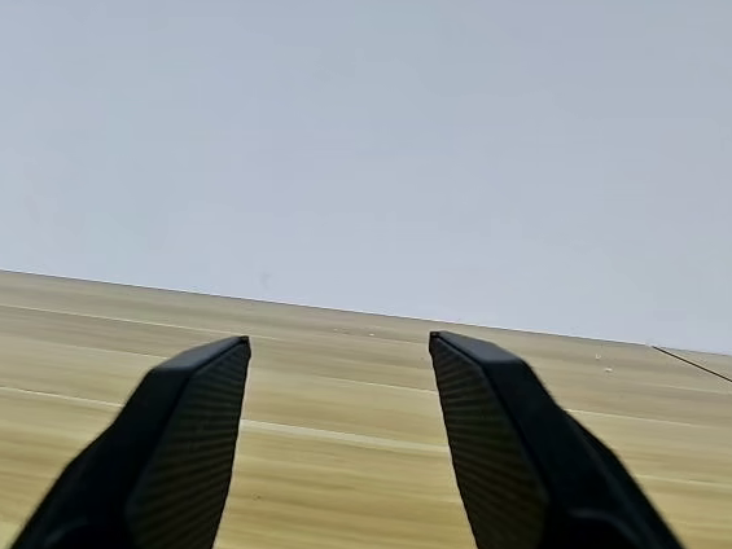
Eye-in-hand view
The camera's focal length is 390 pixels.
Camera-to-point at (70, 352) range?
A. 26 centimeters B. 11 centimeters C. 17 centimeters D. 41 centimeters
D
the depth at the point at (157, 4)?
A. 55 centimeters B. 16 centimeters C. 36 centimeters D. 24 centimeters
A
What is the distance between the camera and the point at (296, 354)?
A. 47 centimeters B. 31 centimeters C. 70 centimeters D. 21 centimeters
A
Could you estimate how far the point at (546, 299) is from the camera?
A. 33 centimeters B. 63 centimeters C. 17 centimeters D. 121 centimeters
B
Checking: how far is the point at (224, 64) from my camera right now?
A. 105 centimeters B. 56 centimeters C. 361 centimeters D. 194 centimeters
B
what depth is the point at (288, 321) at
A. 99 centimeters B. 58 centimeters
B
